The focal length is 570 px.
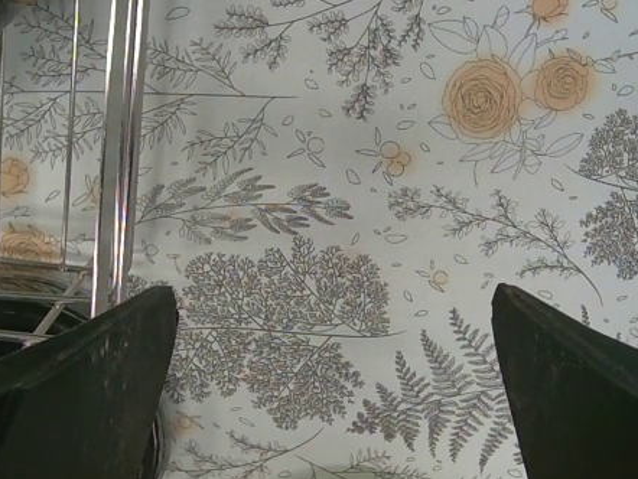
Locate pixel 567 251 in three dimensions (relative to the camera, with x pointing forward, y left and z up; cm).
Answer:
(29.5, -13.2, -0.6)

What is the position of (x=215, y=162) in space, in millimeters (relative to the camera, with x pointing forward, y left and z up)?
(277, 50, 38)

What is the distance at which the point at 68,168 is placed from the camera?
275 mm

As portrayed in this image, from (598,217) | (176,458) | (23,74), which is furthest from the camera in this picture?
(176,458)

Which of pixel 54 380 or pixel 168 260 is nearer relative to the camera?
pixel 54 380

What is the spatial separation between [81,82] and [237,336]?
14.6 centimetres

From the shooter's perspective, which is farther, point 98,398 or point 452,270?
point 452,270

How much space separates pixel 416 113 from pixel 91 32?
0.157 m

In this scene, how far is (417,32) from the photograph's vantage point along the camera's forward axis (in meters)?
0.266

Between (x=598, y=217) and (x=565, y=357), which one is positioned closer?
(x=565, y=357)

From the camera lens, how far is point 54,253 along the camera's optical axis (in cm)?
28.5

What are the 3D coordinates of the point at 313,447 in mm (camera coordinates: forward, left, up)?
(317, 3, -116)

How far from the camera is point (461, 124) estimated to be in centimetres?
27.7

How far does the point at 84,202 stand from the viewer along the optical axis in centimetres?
28.0

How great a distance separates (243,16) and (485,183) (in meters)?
0.143

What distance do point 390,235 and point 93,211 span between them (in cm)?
14.8

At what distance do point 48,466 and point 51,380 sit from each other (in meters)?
0.013

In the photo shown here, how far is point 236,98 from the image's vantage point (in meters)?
0.270

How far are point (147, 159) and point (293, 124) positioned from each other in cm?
7.2

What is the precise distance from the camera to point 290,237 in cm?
28.8

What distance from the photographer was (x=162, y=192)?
280 mm

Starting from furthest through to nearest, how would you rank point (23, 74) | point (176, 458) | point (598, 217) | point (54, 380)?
point (176, 458), point (598, 217), point (23, 74), point (54, 380)

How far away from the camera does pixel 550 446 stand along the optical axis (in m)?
0.108
